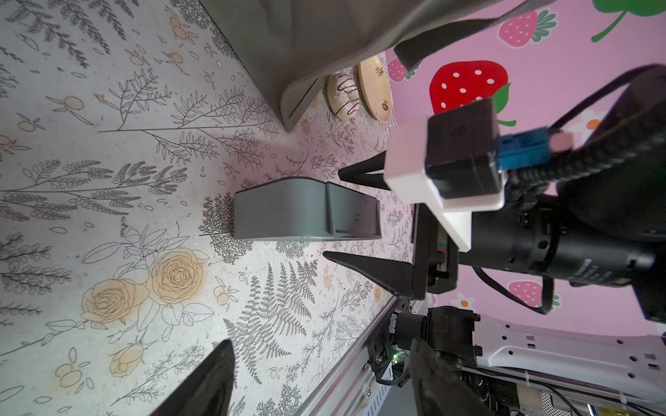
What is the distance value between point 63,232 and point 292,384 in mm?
242

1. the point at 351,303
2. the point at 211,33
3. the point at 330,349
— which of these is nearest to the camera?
the point at 211,33

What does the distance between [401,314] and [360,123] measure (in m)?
0.363

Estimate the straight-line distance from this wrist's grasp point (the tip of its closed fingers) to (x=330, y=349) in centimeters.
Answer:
25.8

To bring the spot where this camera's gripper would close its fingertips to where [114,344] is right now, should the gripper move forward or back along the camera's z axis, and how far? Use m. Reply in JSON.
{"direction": "forward", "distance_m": 0.059}

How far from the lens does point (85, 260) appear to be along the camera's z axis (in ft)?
0.486

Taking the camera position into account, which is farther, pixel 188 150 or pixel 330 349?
pixel 330 349

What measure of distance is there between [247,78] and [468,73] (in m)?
0.564

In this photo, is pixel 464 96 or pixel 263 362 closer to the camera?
pixel 263 362

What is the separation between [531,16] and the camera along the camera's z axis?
1.612 ft

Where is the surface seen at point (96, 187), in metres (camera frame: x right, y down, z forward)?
(-0.154, -0.018, 0.156)

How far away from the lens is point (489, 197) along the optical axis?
0.323 ft

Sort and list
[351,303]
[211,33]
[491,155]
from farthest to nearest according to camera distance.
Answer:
[351,303] → [211,33] → [491,155]

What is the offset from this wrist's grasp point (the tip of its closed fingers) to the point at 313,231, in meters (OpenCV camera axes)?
(-0.009, -0.039, 0.079)

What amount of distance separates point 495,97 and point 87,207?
0.728m

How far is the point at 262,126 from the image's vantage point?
271 mm

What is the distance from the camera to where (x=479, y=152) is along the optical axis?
8.8 centimetres

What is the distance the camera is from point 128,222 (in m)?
0.167

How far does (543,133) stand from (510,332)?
15.53 inches

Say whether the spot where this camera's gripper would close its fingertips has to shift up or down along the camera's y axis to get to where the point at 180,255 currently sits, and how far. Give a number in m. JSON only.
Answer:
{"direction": "up", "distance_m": 0.020}

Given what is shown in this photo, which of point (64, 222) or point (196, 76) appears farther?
point (196, 76)

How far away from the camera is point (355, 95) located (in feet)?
1.302

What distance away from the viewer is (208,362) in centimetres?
7.9

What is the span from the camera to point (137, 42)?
185 millimetres

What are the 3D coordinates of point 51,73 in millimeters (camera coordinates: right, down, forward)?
(-172, -85, 147)

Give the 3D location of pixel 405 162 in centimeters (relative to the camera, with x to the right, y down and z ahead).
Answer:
(3.5, -2.2, 10.2)

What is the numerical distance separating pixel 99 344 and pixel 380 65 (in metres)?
0.638
